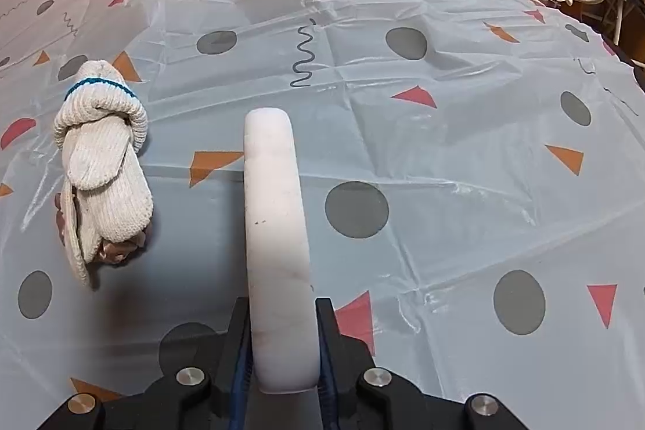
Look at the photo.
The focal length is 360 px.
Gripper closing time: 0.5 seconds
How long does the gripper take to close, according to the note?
The gripper takes 0.5 seconds to close.
How much is the distance from the white foam sponge block at (276, 226) to the pale patterned plastic cloth at (465, 156) in inches? Number only.
5.2
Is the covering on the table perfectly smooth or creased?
Creased
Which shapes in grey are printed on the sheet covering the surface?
Round dots
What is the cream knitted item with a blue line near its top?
A bundle of work gloves
